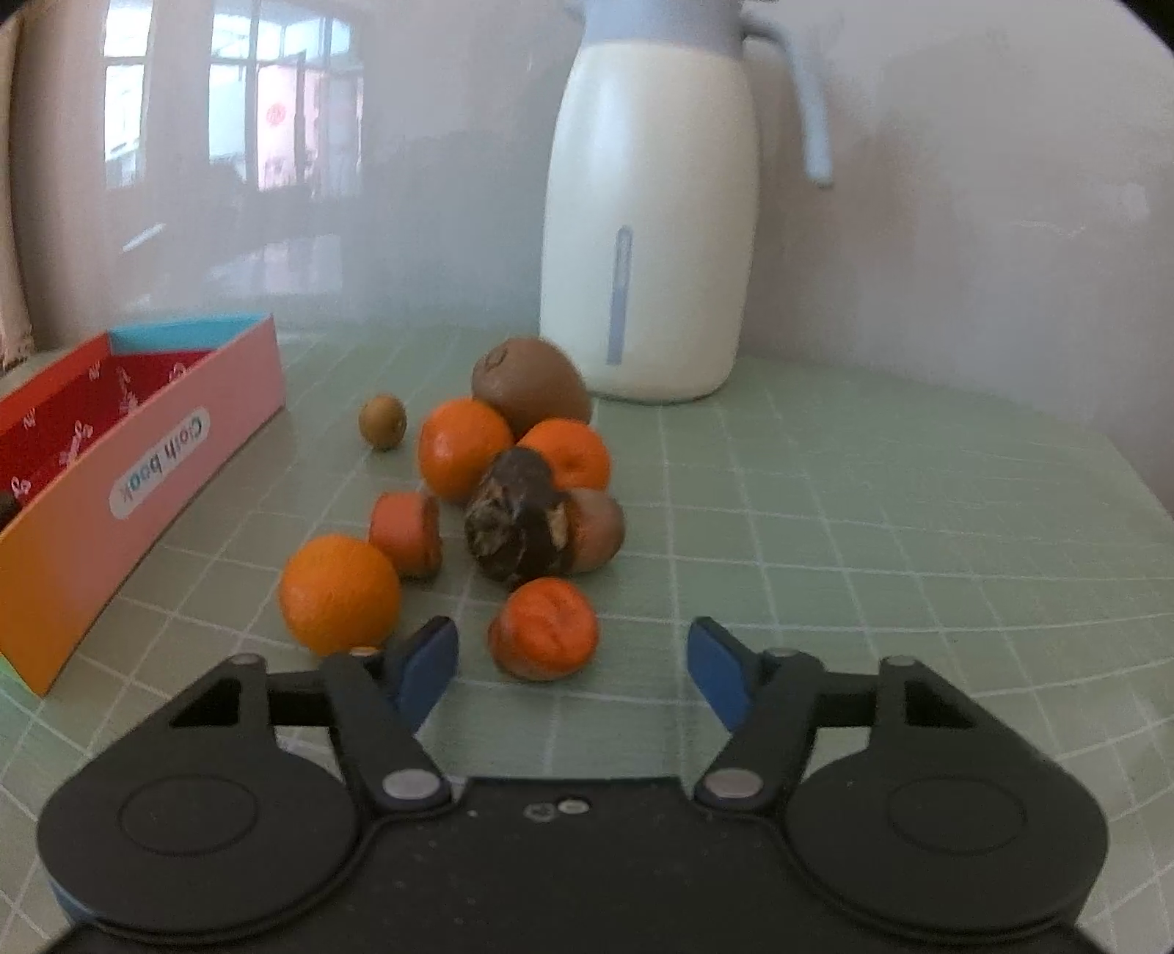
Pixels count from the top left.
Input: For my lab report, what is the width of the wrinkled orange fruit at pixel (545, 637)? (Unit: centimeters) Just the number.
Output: 3.3
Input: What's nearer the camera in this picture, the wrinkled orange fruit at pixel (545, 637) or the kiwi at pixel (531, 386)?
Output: wrinkled orange fruit
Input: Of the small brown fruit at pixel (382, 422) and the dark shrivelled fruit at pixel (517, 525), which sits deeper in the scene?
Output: small brown fruit
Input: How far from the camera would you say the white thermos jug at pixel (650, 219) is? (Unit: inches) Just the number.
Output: 10.0
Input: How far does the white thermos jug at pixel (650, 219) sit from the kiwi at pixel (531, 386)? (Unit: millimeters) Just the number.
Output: 116
